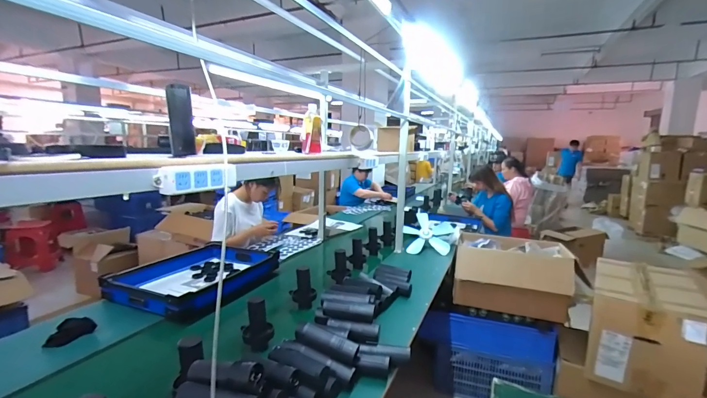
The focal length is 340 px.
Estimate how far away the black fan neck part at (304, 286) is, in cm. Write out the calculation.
Edges: (297, 268), (309, 308)
True size ≈ 17.2 cm
Size in the image = √((309 − 297)² + (308 − 268)²) = 42 px
Depth = focal length × true size / size in the image = 340 × 17.2 / 42 = 139.2 cm
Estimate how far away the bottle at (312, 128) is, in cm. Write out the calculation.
Edges: (312, 103), (310, 153)
True size ≈ 18.6 cm
Size in the image = √((312 − 310)² + (153 − 103)²) = 50 px
Depth = focal length × true size / size in the image = 340 × 18.6 / 50 = 126.5 cm
